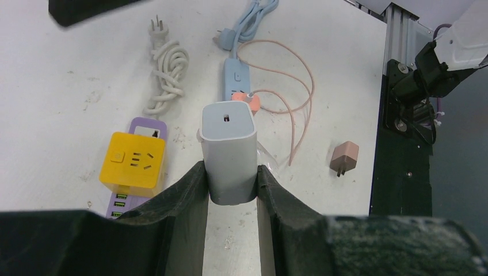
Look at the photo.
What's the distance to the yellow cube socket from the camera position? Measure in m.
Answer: roughly 0.268 m
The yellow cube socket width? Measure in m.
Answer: roughly 0.062 m
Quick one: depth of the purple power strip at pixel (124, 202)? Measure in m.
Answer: roughly 0.305 m
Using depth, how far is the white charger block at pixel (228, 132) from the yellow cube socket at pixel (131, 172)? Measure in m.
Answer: roughly 0.195 m
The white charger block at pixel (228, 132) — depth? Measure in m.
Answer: roughly 0.114 m
